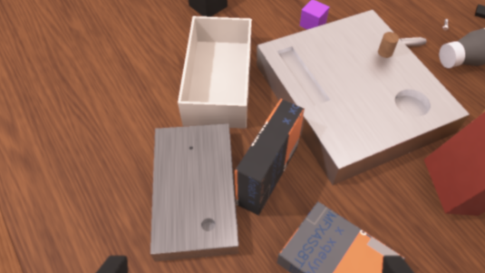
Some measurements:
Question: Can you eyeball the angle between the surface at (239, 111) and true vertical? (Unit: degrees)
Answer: 0 deg

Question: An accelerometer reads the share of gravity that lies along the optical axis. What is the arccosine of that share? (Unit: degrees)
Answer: 35 deg

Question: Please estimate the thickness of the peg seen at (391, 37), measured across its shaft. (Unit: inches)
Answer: 0.7 inches

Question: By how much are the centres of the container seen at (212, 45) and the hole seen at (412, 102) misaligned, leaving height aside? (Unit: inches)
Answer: 8.9 inches

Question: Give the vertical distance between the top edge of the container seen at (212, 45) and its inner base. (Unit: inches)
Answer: 1.5 inches

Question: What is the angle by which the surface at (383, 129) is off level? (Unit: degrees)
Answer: 0 deg

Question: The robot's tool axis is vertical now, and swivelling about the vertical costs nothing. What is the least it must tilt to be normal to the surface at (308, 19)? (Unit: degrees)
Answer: 89 deg

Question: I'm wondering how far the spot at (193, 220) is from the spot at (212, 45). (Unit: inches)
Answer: 10.1 inches

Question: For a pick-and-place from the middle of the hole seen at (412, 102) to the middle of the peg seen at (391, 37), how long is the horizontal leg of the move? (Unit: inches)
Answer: 3.1 inches

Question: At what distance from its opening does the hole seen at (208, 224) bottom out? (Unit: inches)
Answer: 0.4 inches

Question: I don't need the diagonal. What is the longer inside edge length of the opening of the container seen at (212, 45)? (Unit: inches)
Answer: 5.3 inches

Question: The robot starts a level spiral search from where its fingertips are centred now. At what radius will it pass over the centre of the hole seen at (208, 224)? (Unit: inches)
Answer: 4.5 inches

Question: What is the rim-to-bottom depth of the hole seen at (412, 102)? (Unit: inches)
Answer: 0.4 inches

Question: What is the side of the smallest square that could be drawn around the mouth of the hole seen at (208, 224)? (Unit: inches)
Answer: 0.5 inches

